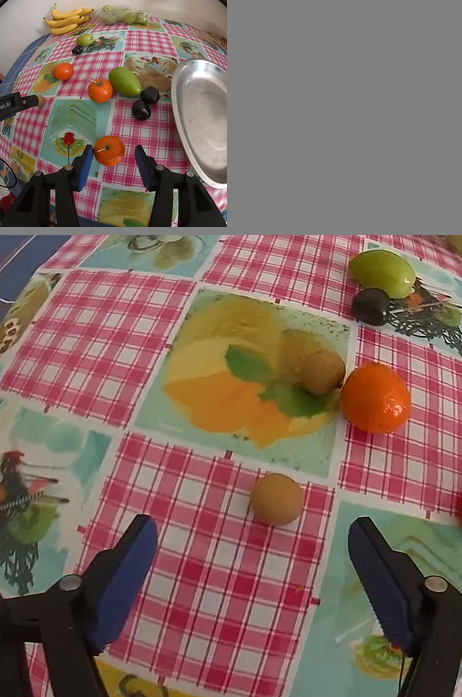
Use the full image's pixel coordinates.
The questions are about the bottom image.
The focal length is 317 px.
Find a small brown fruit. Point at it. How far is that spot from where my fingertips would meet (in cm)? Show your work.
Where the fingertips would meet: at (249, 516), depth ≈ 13.1 cm
Small brown fruit: at (276, 499), depth ≈ 14.5 cm
Forward = object depth - fingertip depth = 14.5 - 13.1 = 1.4 cm
Right of the fingertips ≈ 1.3 cm
Down from the fingertips ≈ -0.5 cm
Distance = √(forward² + right² + down²) = √(1.4² + 1.3² + (-0.5)²) = 2.0 cm
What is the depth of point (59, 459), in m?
0.165
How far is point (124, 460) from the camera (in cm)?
16.8
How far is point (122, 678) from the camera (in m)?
0.120
